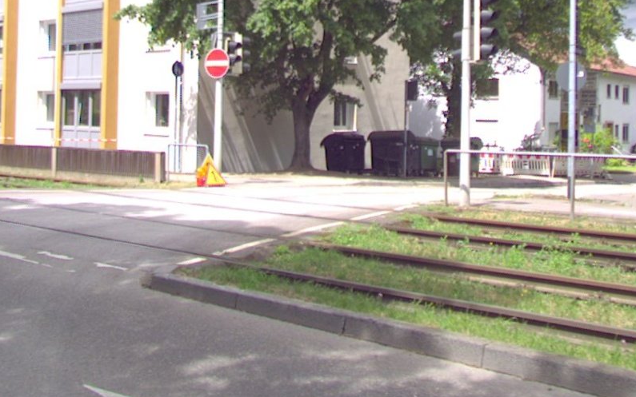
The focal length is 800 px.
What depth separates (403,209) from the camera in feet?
40.6

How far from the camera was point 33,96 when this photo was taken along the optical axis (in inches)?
1188

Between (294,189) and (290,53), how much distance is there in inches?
295

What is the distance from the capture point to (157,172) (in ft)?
56.0

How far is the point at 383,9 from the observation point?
2186 centimetres

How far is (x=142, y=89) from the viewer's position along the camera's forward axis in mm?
25799

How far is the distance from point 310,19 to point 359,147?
816 centimetres

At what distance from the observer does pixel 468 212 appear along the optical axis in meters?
12.5

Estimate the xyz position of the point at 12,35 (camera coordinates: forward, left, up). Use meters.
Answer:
(30.53, 11.98, 6.17)

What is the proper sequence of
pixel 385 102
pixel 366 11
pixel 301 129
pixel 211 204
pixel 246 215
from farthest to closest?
pixel 385 102, pixel 301 129, pixel 366 11, pixel 211 204, pixel 246 215

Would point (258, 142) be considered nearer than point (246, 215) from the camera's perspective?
No

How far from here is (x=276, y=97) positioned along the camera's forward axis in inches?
917

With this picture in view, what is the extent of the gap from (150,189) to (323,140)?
13885mm

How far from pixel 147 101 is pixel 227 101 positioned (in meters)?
2.84

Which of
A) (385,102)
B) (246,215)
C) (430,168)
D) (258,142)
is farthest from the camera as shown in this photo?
(385,102)

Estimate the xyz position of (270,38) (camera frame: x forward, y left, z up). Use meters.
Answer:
(20.22, 1.25, 3.98)

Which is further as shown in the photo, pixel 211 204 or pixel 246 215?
pixel 211 204

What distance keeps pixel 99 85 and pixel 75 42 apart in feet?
7.18

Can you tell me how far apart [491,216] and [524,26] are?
80.7 ft

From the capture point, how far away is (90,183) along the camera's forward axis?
56.0ft

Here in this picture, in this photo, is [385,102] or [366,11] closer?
[366,11]

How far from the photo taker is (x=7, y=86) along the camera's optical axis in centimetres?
3067

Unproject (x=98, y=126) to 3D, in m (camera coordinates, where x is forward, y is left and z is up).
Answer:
(26.42, 7.31, 2.32)
